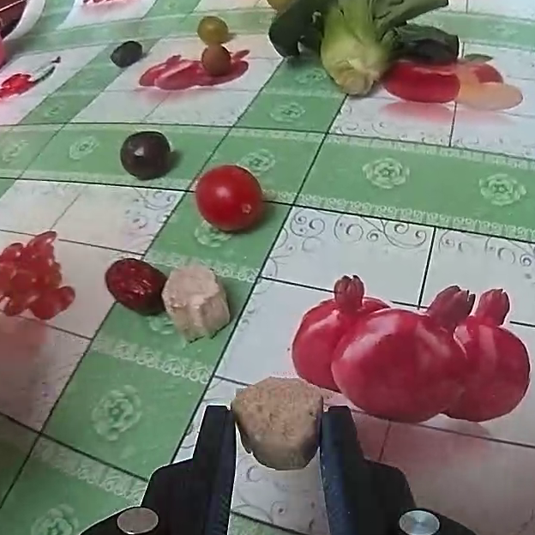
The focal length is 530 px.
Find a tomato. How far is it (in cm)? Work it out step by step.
Position in the image: (230, 202)
Endpoints: (225, 164), (233, 231)
Size in the image = √((233 − 225)² + (231 − 164)²) = 67 px
Physical size ≈ 3.0 cm
Depth = focal length × physical size / size in the image = 530 × 3.0 / 67 = 23.7 cm
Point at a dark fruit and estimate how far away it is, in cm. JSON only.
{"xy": [144, 155], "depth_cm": 27.0}
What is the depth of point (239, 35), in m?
0.400
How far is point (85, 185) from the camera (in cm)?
29.0
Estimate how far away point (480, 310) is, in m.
0.191
